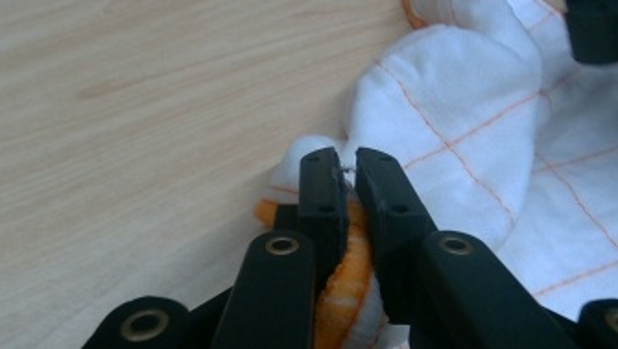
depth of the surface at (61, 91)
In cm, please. 18.0 centimetres
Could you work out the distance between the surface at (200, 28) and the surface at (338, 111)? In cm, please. 8.9 centimetres
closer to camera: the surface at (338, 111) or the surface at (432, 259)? the surface at (432, 259)
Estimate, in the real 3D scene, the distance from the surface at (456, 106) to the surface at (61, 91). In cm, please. 17.3 centimetres
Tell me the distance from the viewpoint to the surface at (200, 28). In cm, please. 20.8 centimetres
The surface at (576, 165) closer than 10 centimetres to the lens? nope
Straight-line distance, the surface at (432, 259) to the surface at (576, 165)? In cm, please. 14.4 centimetres
